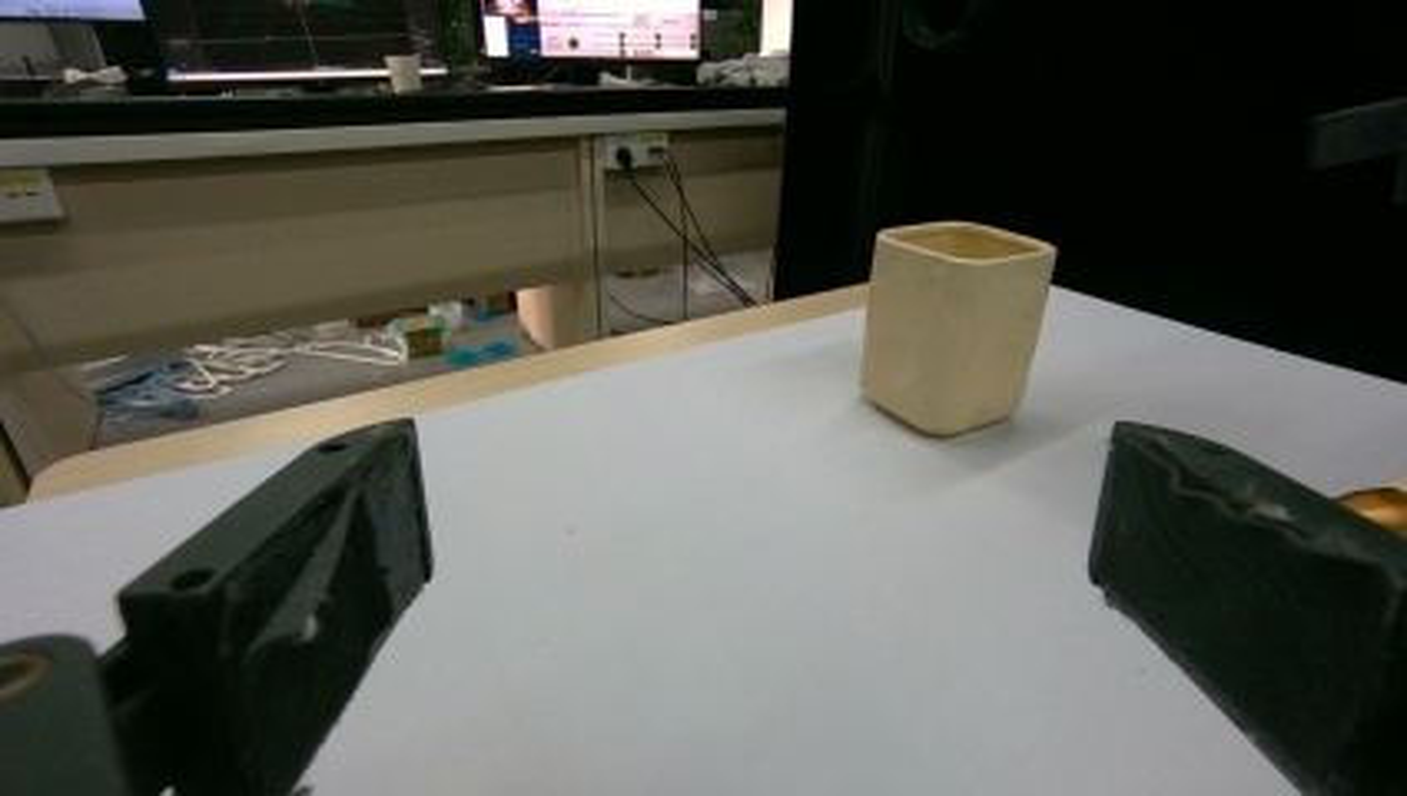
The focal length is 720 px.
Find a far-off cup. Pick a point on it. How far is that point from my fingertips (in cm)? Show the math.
Where the fingertips would meet: at (764, 444), depth ≈ 11.4 cm
Far-off cup: at (954, 326), depth ≈ 39.5 cm
Ahead = object depth - fingertip depth = 39.5 - 11.4 = 28.1 cm
Right of the fingertips ≈ 12.8 cm
Down from the fingertips ≈ -4.6 cm
Total distance = sqrt(ahead^2 + right^2 + down^2) = sqrt(28.1^2 + 12.8^2 + (-4.6)^2) = 31.2 cm
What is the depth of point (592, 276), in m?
1.818
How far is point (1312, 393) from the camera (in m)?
0.509
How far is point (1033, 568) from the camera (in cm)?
32.6
